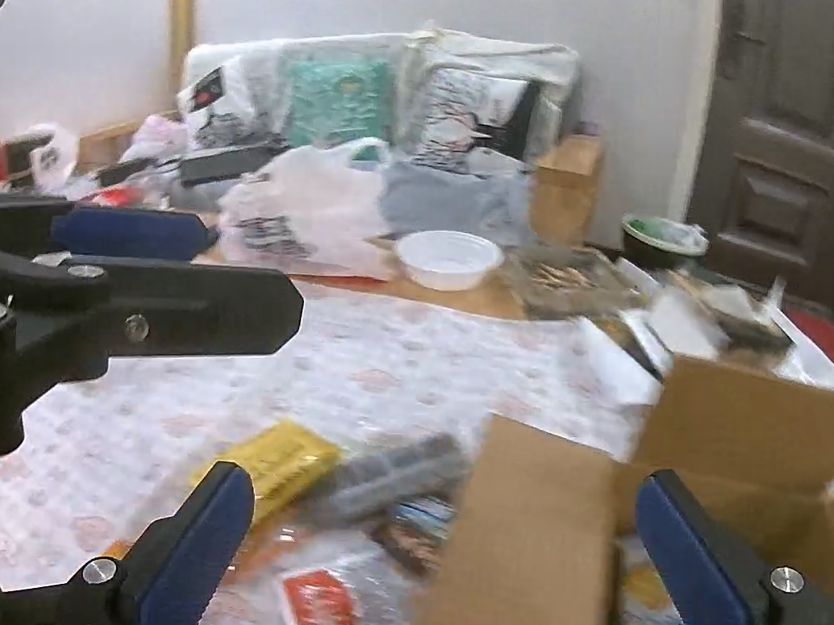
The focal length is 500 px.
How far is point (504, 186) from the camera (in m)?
1.441
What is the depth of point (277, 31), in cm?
180.9
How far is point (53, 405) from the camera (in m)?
0.389
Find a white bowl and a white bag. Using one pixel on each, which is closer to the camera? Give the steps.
White bowl: pixel (439, 260), depth ≈ 66.3 cm
White bag: pixel (309, 215), depth ≈ 57.5 cm
Comparison: 57.5 < 66.3
Closer to the camera: white bag
